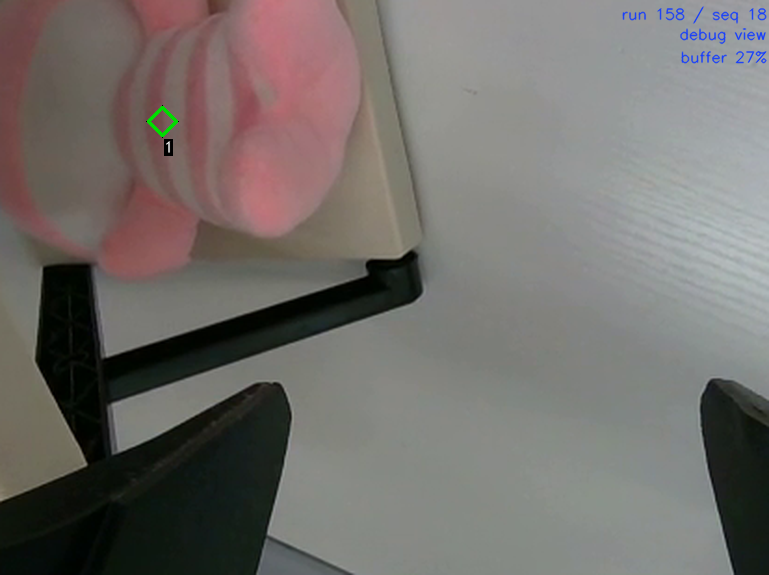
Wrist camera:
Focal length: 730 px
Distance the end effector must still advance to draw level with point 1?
approx. 14.0 centimetres

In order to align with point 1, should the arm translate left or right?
left

